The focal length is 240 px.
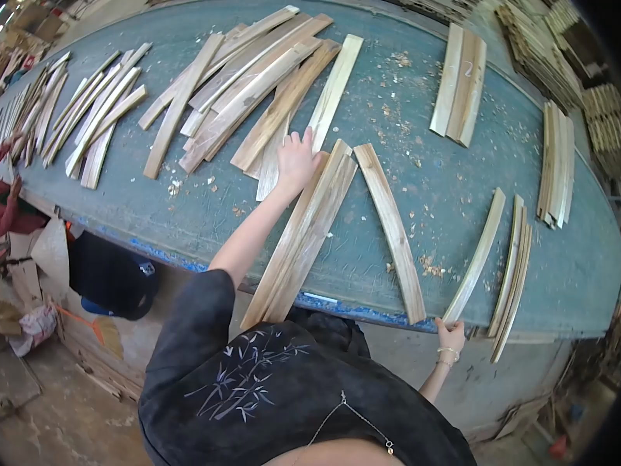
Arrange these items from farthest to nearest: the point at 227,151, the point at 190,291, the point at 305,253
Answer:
the point at 227,151
the point at 305,253
the point at 190,291

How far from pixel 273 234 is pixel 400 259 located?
28.0cm

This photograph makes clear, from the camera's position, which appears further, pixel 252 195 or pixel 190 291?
pixel 252 195

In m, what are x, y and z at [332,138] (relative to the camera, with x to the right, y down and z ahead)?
(0.053, -0.212, 0.509)

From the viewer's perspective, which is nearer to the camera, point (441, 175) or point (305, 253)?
point (305, 253)

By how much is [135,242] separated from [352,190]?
1.936 feet

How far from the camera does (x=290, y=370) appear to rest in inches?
7.90

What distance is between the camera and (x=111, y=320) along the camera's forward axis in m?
1.287

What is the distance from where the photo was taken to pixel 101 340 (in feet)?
4.190

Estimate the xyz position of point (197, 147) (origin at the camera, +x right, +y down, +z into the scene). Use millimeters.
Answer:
(-256, -199, 479)

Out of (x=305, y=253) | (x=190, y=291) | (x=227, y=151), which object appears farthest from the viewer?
(x=227, y=151)

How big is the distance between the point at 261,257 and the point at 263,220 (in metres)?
0.153

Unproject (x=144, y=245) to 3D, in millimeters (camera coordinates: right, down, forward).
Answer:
(-451, 33, 539)

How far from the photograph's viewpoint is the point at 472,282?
480 millimetres

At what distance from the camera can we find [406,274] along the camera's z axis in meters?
0.483

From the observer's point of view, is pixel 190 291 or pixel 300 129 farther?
pixel 300 129

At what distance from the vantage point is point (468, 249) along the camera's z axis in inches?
20.82

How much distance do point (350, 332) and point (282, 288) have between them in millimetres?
178

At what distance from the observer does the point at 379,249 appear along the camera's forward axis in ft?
1.728

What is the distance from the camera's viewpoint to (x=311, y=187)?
1.569ft

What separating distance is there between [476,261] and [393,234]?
249mm

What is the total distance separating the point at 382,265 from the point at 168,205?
53.2 cm

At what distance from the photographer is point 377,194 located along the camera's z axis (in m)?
0.493
